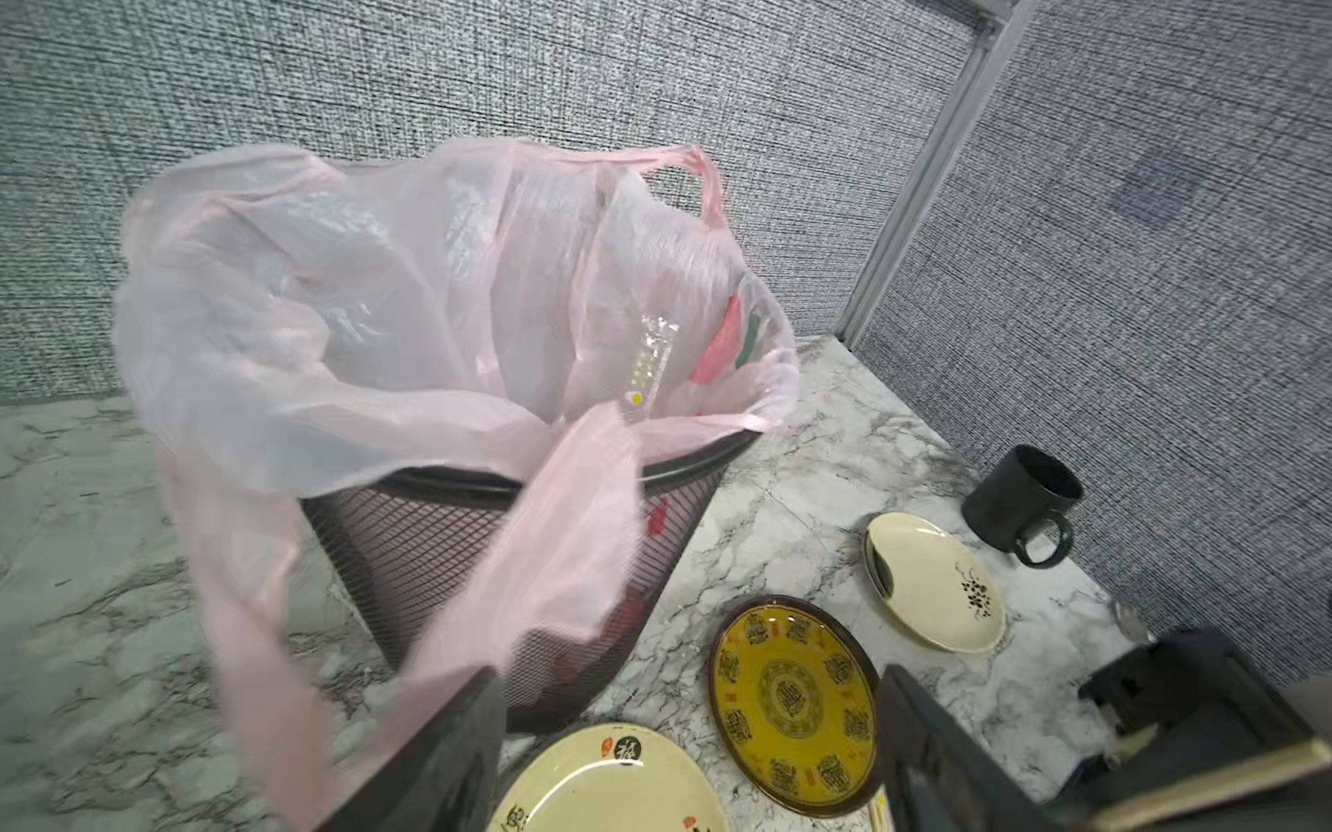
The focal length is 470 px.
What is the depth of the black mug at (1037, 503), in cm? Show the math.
Real size ≈ 11.9 cm
Opposite edges: (996, 549), (1069, 469)
Apparent size = sqrt((1069 - 996)^2 + (549 - 469)^2) = 108 px
Distance from the camera = focal length * real size / apparent size = 470 * 11.9 / 108 = 51.8 cm
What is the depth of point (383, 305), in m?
0.208
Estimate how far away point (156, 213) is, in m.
0.147
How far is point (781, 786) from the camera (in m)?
0.316
